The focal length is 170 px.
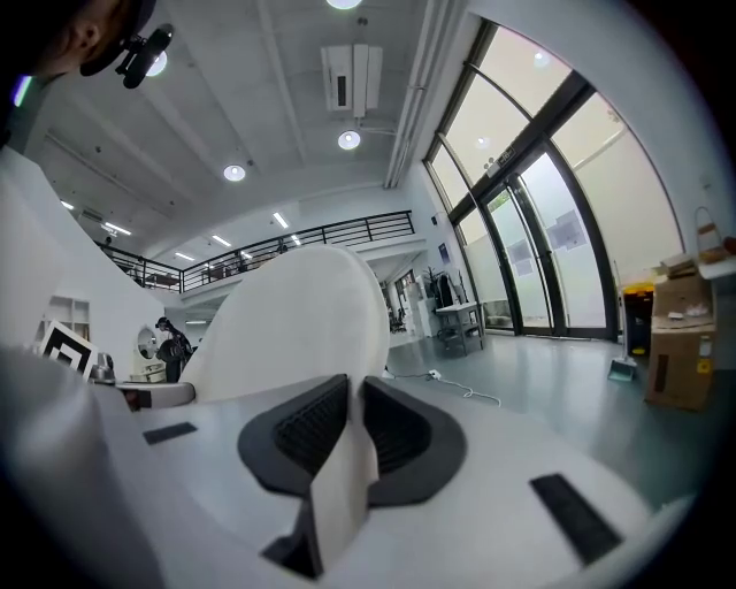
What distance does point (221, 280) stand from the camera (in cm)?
376.8

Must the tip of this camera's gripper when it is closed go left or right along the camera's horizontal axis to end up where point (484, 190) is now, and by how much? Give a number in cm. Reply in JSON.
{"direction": "right", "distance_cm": 202.4}

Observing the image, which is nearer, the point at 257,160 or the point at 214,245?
the point at 257,160

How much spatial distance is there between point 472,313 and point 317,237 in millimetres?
3954

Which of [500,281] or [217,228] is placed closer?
[500,281]

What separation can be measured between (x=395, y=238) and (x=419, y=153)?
2.155 metres

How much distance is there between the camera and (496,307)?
8.947ft

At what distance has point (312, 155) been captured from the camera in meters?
3.875

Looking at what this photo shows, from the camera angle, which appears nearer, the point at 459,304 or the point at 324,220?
the point at 459,304

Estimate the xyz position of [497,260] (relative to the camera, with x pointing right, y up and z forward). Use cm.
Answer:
(226.4, 56.3, 239.4)

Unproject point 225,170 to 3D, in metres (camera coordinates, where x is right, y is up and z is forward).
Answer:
(-2.965, 2.752, 2.780)

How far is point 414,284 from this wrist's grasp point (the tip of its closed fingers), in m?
4.780

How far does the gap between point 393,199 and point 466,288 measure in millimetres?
3197

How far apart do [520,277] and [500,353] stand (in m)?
1.197

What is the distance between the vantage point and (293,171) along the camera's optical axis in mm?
4162

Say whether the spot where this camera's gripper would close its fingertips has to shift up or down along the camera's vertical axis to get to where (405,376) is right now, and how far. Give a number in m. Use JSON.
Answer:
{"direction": "down", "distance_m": 1.079}

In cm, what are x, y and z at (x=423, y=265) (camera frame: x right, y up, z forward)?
(177.1, 82.0, 460.5)

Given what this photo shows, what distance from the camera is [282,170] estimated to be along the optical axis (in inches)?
161.88

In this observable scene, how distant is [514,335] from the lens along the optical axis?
224.9cm

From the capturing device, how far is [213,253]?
221.53 inches

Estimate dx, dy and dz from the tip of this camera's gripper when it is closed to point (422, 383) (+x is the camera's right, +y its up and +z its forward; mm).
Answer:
(758, -1011, 1770)

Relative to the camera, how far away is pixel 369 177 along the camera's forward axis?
4.426 metres

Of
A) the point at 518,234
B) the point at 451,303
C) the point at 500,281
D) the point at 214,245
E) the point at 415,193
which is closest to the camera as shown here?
the point at 518,234

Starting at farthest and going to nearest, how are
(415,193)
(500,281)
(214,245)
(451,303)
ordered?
(214,245)
(415,193)
(451,303)
(500,281)

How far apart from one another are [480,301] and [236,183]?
697.7 cm

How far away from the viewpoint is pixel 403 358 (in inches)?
120.90

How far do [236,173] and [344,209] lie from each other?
2.858 metres
